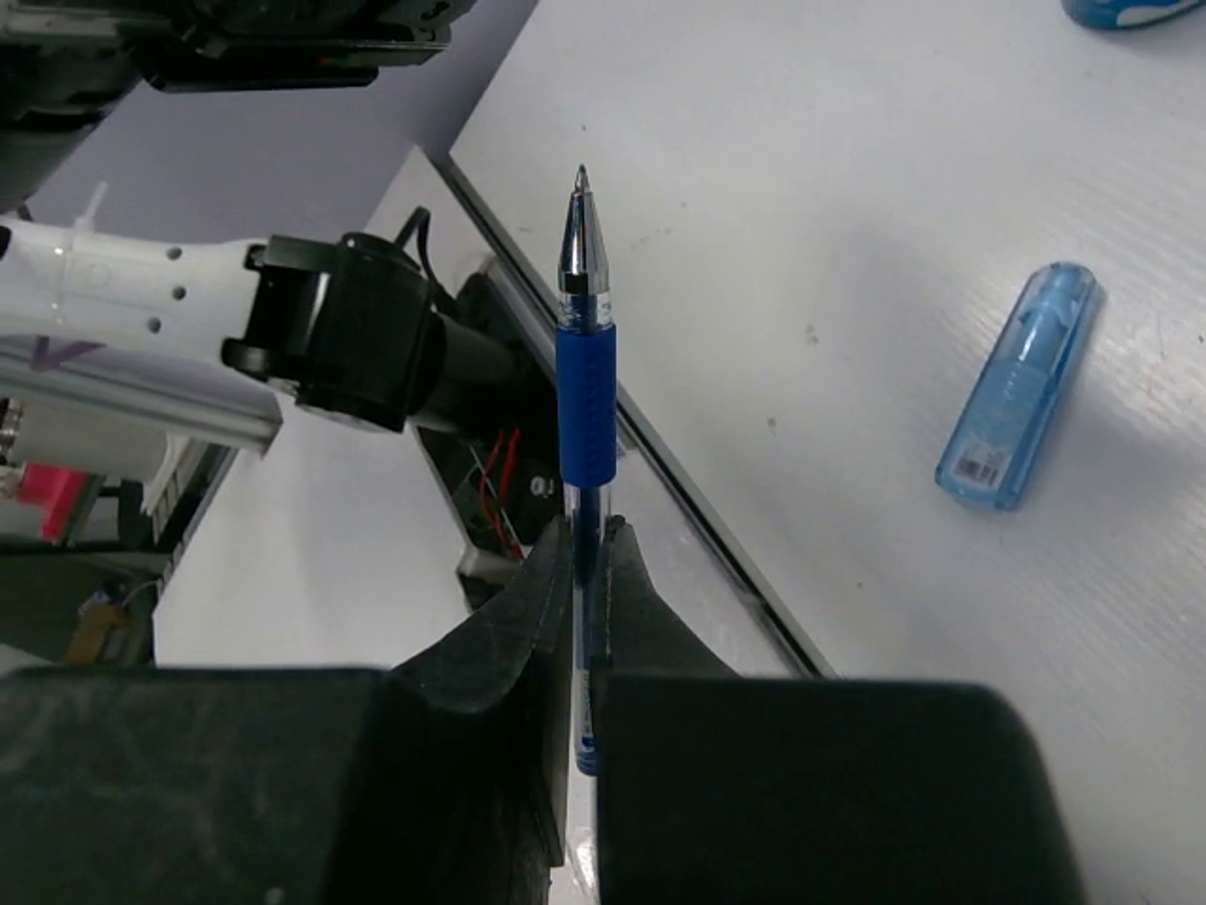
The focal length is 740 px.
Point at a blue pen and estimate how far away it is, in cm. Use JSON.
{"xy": [586, 357], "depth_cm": 12.4}
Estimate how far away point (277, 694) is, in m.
0.033
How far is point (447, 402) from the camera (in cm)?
39.4
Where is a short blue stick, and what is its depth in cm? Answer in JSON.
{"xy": [1018, 387], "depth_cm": 23.8}
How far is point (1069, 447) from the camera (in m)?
0.235
